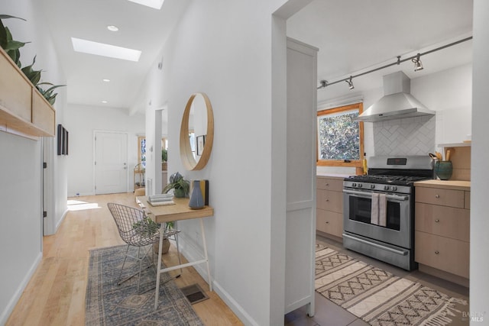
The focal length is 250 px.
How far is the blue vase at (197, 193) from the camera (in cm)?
221.7
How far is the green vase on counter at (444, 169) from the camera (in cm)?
285.0
